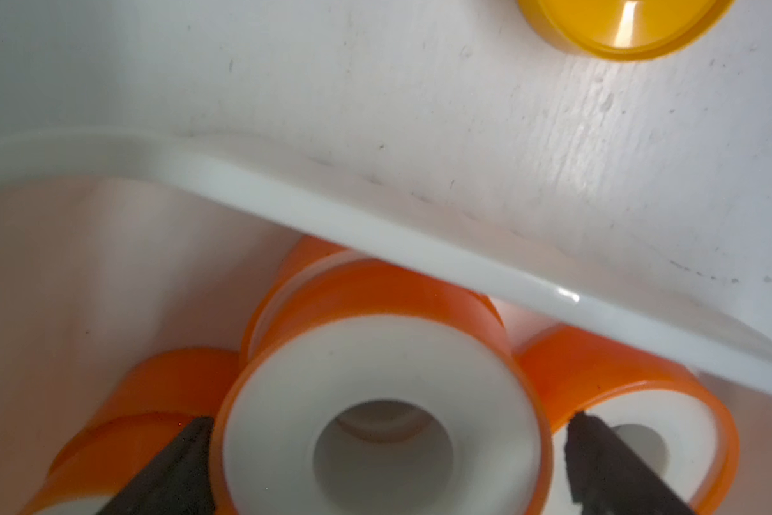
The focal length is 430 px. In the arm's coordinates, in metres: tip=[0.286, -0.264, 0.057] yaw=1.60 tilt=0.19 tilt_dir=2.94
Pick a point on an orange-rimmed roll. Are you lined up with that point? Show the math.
Orange-rimmed roll: at (384, 358)
Where the gripper would land: (400, 315)
Gap right in the image ≈ -0.004 m
Gap up in the image ≈ 0.022 m (measured parallel to the ground, though from here the point appears below the landing spot)
Image right, in the arm's axes = (cos(yaw), sin(yaw)) = (cos(1.60), sin(1.60)) = (-0.029, 1.000)
Image up, in the arm's axes = (-sin(yaw), cos(yaw)) = (-1.000, -0.029)
Move = gap right × image right + gap up × image up = -0.004 × (-0.029, 1.000) + 0.022 × (-1.000, -0.029) = (-0.022, -0.005) m
Goal = tip + move = (0.286, -0.264) + (-0.022, -0.005) = (0.264, -0.269) m
Distance to move = √((-0.022)² + (-0.005)²) = 0.023 m
Lined up (within 0.02 m)? 0.023 ≥ 0.02, so no
